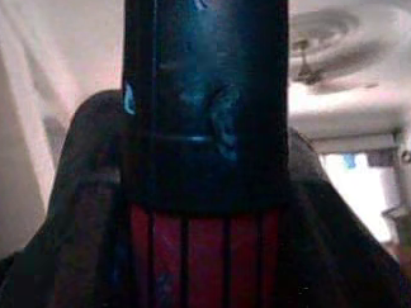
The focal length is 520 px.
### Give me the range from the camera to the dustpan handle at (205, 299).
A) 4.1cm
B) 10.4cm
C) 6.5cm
C)

